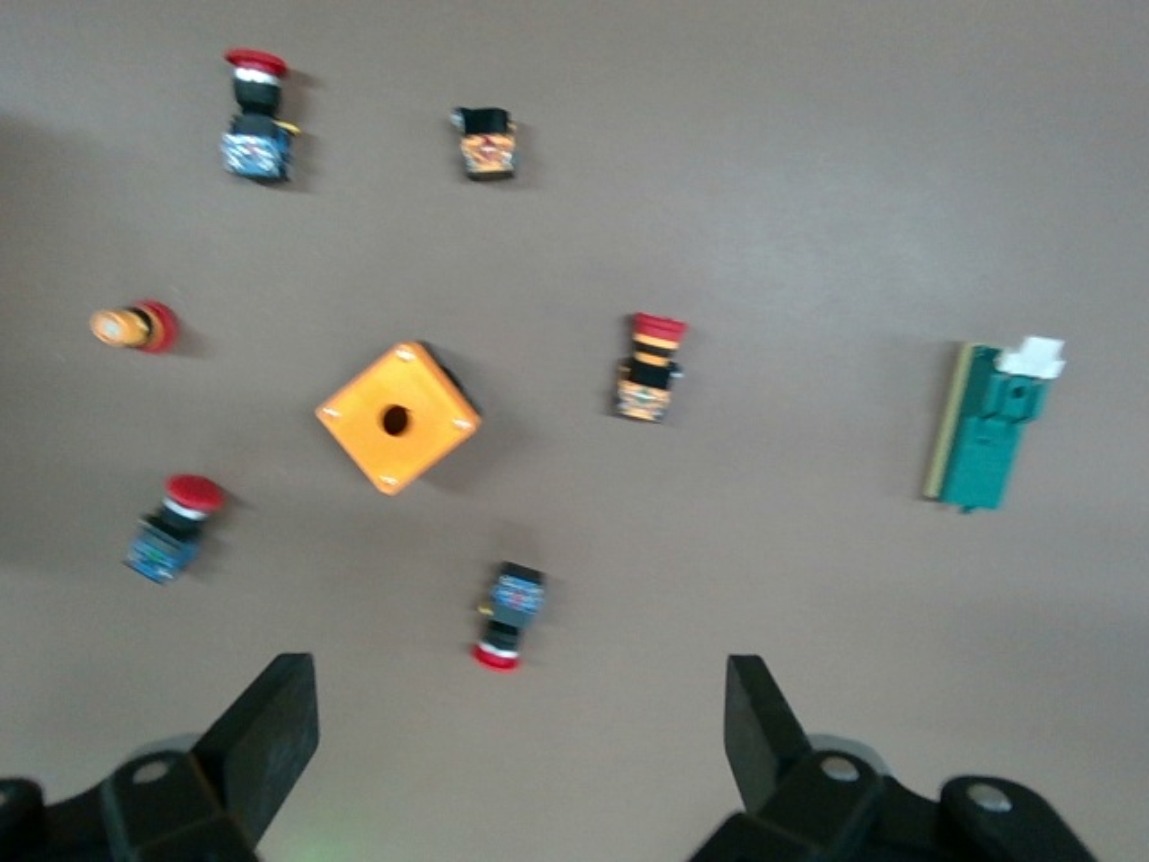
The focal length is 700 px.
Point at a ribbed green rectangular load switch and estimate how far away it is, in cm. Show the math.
Position in the image: (999, 387)
Edges: (955, 505), (1014, 351)
Size in the image = sqrt((1014 - 955)**2 + (505 - 351)**2) = 165 px
Actual size ~ 11.9 cm
Depth = focal length * actual size / size in the image = 700 * 11.9 / 165 = 50.5 cm
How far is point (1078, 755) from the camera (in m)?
0.590
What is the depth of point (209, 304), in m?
0.508
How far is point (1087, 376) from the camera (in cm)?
52.8
